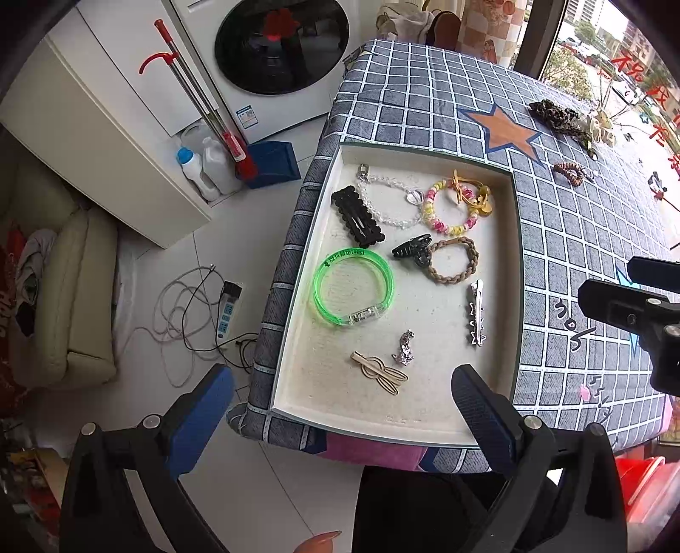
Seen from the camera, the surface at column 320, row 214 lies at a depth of 26 cm.
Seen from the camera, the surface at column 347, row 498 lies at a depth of 67 cm.
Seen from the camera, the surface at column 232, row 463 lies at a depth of 73 cm.
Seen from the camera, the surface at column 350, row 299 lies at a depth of 26 cm.
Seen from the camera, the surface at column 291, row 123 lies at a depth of 101 cm.
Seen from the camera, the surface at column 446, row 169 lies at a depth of 27 cm.
